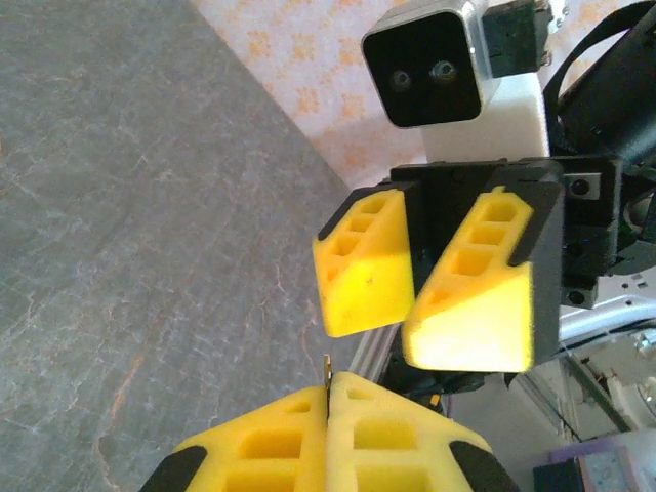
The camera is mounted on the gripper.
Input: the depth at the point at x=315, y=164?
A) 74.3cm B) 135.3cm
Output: A
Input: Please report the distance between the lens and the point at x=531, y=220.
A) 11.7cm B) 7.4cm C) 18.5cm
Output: A
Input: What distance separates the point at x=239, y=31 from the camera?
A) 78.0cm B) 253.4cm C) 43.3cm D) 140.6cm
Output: A
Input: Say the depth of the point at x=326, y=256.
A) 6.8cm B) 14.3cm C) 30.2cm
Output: B
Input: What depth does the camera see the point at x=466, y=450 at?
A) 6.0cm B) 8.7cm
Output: A
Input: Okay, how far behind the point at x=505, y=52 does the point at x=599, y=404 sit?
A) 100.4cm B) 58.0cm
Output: A
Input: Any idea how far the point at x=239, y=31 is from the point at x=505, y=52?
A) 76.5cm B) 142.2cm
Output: A
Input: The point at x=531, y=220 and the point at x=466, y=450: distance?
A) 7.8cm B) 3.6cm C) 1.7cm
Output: A
